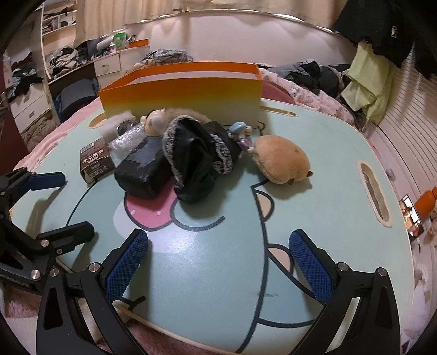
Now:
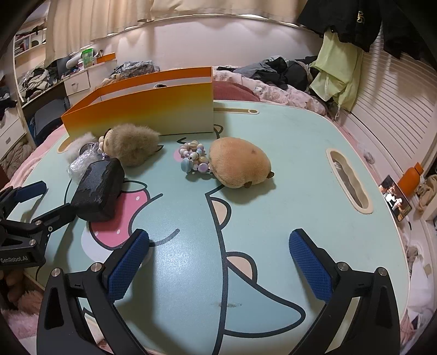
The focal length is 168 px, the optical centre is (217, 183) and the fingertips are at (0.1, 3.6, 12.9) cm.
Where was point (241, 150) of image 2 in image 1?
[286, 148]
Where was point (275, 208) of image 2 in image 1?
[311, 207]
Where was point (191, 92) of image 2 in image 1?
[238, 86]
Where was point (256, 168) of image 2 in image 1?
[299, 166]
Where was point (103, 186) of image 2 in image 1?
[154, 165]
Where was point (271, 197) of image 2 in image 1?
[308, 196]
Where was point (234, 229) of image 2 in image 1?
[276, 222]
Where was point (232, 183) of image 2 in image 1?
[278, 178]
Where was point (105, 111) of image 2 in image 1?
[143, 92]
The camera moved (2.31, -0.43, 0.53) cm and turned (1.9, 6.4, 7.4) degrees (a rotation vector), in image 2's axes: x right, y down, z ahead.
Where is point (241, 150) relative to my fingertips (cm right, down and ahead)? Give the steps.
Same point in image 1: (286, 148)
Lens distortion: too large to triangulate
Estimated depth ≈ 13.3 cm
Right of the camera = (x - centre x) · depth / focal length = (241 - 217) · 13.3 / 168 = 1.9 cm
Down from the camera = (y - centre y) · depth / focal length = (150 - 183) · 13.3 / 168 = -2.6 cm
From the fingertips = (right, down, depth) - fingertips = (1.9, -2.6, 13.3) - (0.1, 3.6, 12.9) = (1.8, -6.2, 0.4) cm
If I closed now, would that point be between the fingertips? no
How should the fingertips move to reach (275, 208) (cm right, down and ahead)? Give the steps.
Same point in image 1: (311, 207)
Lens distortion: too large to triangulate
Estimated depth ≈ 13.2 cm
Right of the camera ≈ 4.9 cm
Down from the camera ≈ 2.1 cm
From the fingertips = (right, down, depth) - fingertips = (4.9, 2.1, 13.2) - (0.1, 3.6, 12.9) = (4.8, -1.5, 0.3) cm
If I closed now, would that point be between the fingertips? maybe
